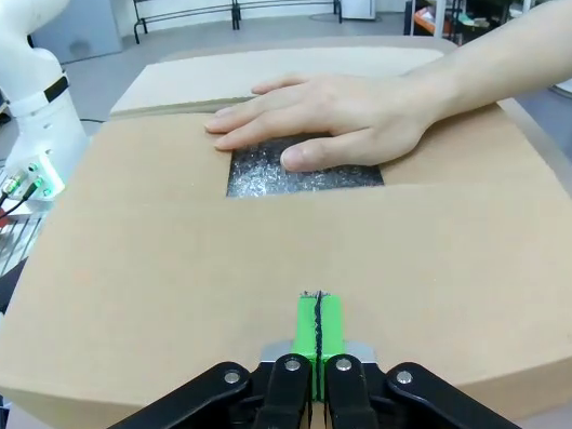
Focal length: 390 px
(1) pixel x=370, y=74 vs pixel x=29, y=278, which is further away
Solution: pixel x=370, y=74
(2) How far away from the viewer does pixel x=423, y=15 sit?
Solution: about 257.9 cm
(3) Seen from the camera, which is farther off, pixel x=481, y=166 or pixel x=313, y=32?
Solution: pixel x=313, y=32
